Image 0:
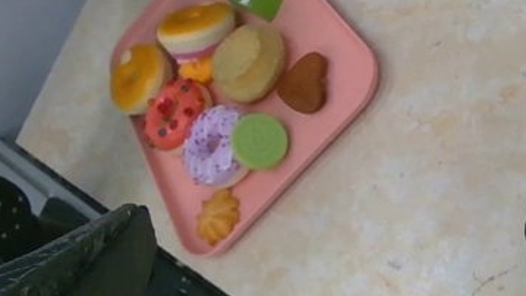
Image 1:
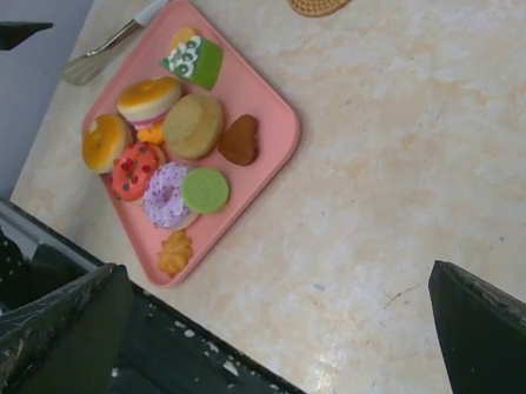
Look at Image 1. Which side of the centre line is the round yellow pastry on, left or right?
Left
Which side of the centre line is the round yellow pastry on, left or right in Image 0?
Left
